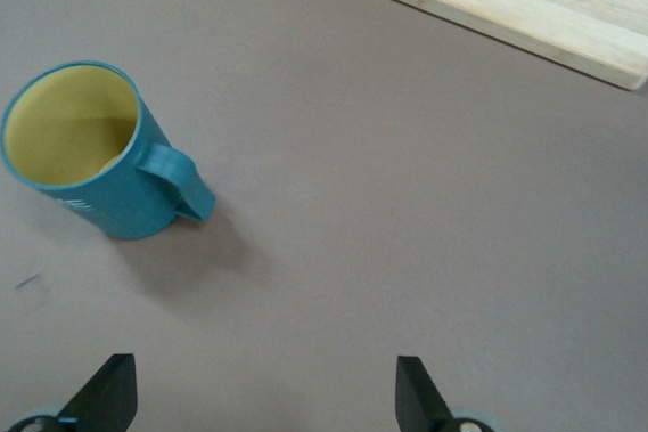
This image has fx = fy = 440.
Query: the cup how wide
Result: Approx. 69mm.
